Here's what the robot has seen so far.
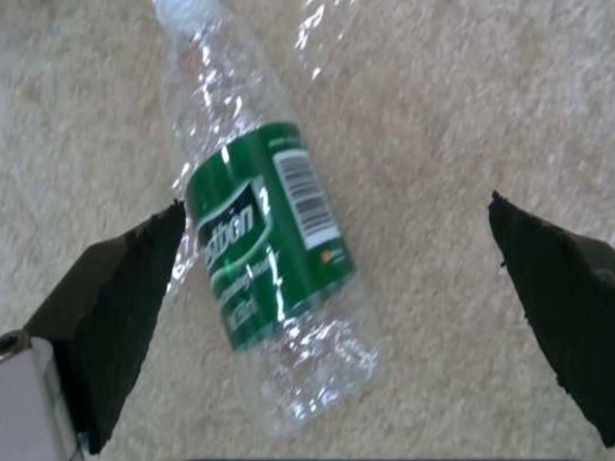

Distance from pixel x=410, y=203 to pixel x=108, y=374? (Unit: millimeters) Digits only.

163

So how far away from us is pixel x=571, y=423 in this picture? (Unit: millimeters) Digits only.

196

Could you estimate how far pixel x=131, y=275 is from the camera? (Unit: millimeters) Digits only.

93

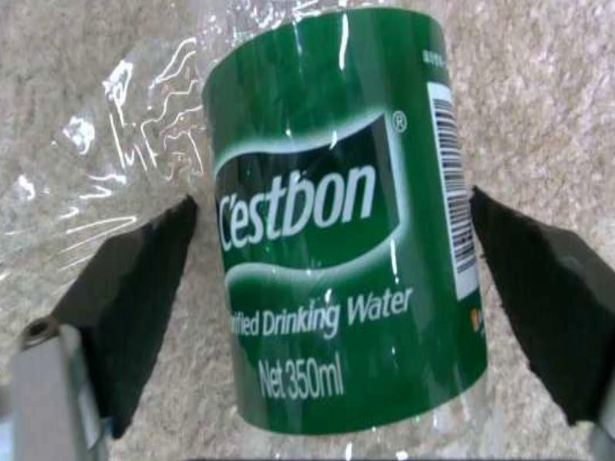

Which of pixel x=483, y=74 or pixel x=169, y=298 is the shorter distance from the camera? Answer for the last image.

pixel x=169, y=298

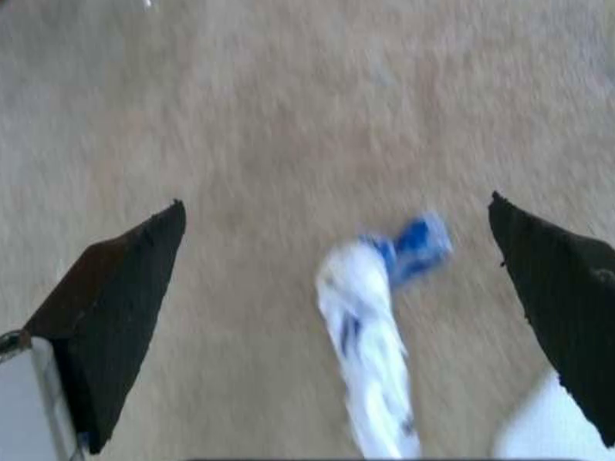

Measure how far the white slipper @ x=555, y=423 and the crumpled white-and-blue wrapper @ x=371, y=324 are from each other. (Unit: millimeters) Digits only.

169

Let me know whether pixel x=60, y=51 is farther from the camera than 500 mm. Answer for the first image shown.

no

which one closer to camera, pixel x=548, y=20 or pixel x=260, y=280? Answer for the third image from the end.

pixel x=260, y=280

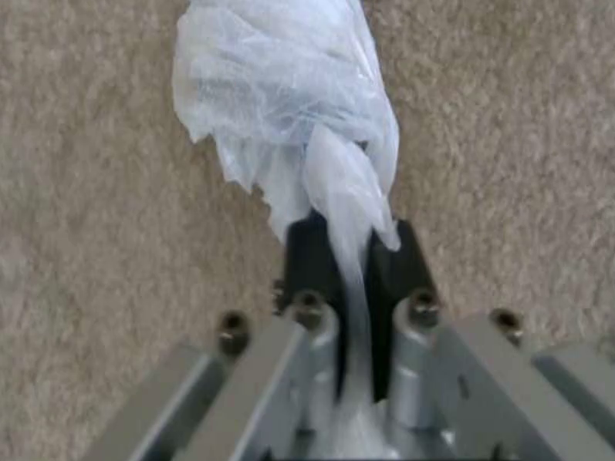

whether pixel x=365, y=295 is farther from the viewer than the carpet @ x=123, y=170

no

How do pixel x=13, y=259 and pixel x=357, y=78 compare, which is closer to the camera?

pixel x=357, y=78

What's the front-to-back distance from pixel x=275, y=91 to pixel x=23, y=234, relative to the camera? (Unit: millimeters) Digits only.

45

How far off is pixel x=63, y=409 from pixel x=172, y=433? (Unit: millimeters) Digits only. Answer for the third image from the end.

66

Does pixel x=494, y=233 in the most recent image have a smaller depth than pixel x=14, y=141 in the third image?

yes

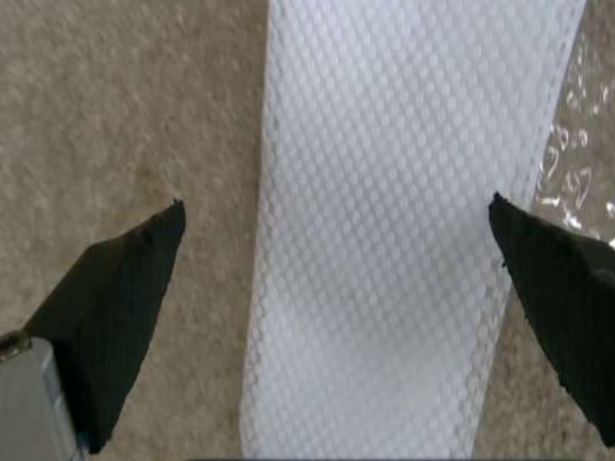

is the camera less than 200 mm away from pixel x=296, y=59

yes

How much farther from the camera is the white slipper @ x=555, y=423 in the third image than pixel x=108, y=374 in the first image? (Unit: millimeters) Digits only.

228

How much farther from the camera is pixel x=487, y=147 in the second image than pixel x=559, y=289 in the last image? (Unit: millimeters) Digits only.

44

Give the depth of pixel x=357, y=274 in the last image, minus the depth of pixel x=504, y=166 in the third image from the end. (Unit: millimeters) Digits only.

-227

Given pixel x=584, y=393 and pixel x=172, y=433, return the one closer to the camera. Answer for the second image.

pixel x=584, y=393

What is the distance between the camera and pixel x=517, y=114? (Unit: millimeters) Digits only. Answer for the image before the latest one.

129

